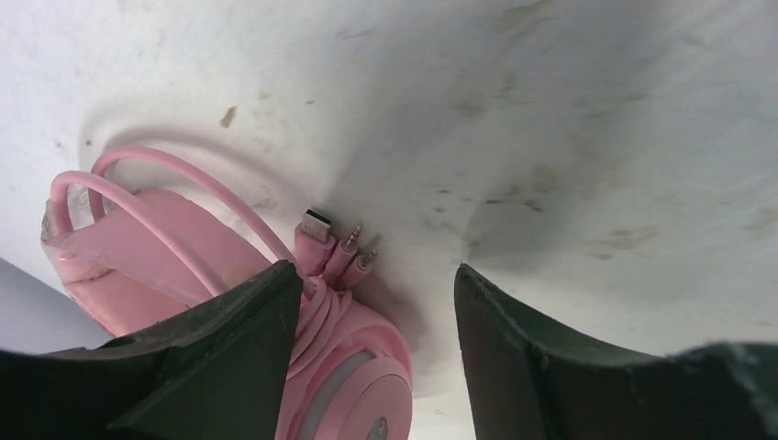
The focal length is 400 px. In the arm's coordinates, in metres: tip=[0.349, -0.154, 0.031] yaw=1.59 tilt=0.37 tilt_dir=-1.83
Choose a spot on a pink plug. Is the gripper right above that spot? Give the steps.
Pink plug: pixel (361, 266)
Going straight down, the gripper lands at: (390, 237)
Offset right in the picture ≈ -0.011 m
Offset up in the picture ≈ -0.019 m
Picture right, in the arm's axes = (cos(yaw), sin(yaw)) = (cos(1.59), sin(1.59)) = (-0.019, 1.000)
Picture up, in the arm's axes = (-sin(yaw), cos(yaw)) = (-1.000, -0.019)
Move = offset right × picture right + offset up × picture up = -0.011 × (-0.019, 1.000) + (-0.019) × (-1.000, -0.019) = (0.019, -0.011) m
Goal = tip + move = (0.349, -0.154) + (0.019, -0.011) = (0.368, -0.165) m
Distance to move = √(0.019² + (-0.011)²) = 0.022 m
Lined up (within 0.02 m)? 0.022 ≥ 0.02, so no
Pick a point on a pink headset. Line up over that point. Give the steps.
Pink headset: pixel (158, 257)
Going straight down, the gripper lands at: (390, 237)
Offset right in the picture ≈ -0.083 m
Offset up in the picture ≈ -0.002 m
Picture right, in the arm's axes = (cos(yaw), sin(yaw)) = (cos(1.59), sin(1.59)) = (-0.019, 1.000)
Picture up, in the arm's axes = (-sin(yaw), cos(yaw)) = (-1.000, -0.019)
Move = offset right × picture right + offset up × picture up = -0.083 × (-0.019, 1.000) + (-0.002) × (-1.000, -0.019) = (0.004, -0.083) m
Goal = tip + move = (0.349, -0.154) + (0.004, -0.083) = (0.353, -0.237) m
Distance to move = √(0.004² + (-0.083)²) = 0.083 m
Lined up to begin with (within 0.02 m)? 0.083 ≥ 0.02, so no
